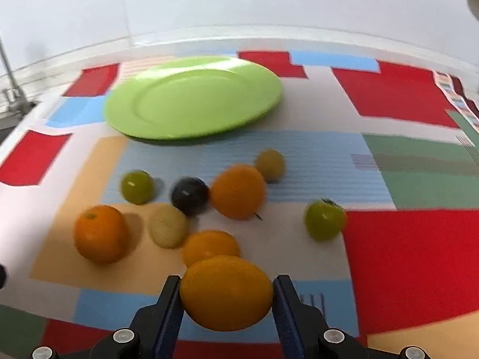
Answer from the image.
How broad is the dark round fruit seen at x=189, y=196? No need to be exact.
0.03 metres
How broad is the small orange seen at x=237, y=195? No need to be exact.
0.04 metres
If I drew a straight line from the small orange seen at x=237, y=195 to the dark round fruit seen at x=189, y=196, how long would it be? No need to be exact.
0.04 metres
